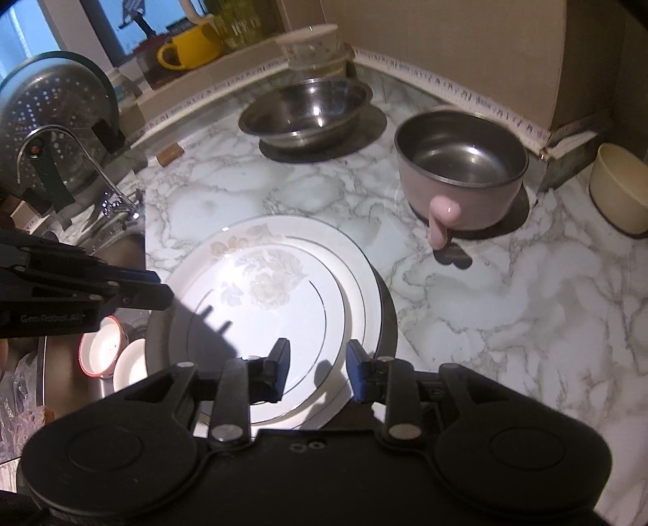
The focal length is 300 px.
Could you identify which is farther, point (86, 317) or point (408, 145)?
point (408, 145)

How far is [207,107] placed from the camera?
0.498 meters

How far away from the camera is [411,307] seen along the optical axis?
0.240m

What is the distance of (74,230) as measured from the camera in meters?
0.481

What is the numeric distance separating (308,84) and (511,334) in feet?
1.465

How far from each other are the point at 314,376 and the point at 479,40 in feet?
1.237

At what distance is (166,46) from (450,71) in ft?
1.610

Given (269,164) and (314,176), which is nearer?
(314,176)

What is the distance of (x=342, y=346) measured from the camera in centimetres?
21.2

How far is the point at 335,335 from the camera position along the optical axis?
22.1cm

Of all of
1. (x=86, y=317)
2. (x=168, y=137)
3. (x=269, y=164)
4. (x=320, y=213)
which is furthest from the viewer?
(x=168, y=137)

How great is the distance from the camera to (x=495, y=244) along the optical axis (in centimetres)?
25.2

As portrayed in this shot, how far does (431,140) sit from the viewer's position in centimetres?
28.0

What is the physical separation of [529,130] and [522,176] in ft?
0.351

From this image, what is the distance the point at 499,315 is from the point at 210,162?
1.484 ft

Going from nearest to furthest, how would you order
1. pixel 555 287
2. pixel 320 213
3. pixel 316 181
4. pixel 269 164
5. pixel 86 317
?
pixel 86 317 → pixel 555 287 → pixel 320 213 → pixel 316 181 → pixel 269 164

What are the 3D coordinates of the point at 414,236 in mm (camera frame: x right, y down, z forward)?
(92, -37, 278)

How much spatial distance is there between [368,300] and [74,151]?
2.003 feet

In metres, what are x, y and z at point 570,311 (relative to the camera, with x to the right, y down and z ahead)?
(0.225, 0.032, 0.197)

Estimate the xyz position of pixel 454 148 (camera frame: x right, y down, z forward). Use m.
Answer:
(0.145, -0.136, 0.279)

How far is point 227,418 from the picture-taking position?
6.1cm

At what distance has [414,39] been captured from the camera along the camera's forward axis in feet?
1.012

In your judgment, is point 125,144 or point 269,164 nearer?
point 269,164
